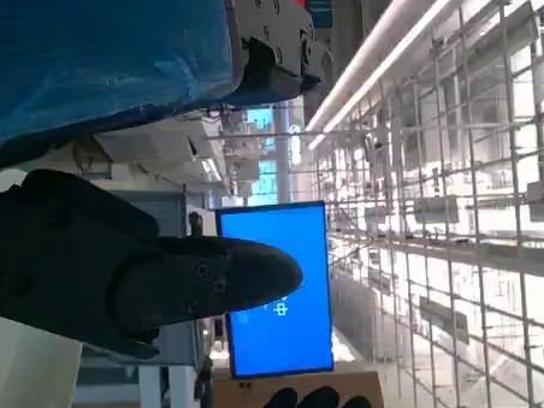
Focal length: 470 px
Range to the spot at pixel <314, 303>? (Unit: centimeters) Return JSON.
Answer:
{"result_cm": 150.8}
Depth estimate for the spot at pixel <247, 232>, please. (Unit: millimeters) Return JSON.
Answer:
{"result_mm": 1507}
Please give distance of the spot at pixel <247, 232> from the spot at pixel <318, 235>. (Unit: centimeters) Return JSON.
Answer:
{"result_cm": 22.9}
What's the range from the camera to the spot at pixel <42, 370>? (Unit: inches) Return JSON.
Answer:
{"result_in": 16.7}
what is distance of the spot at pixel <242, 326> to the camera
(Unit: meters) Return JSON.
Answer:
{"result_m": 1.472}
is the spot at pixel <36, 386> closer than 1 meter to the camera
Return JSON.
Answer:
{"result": true}
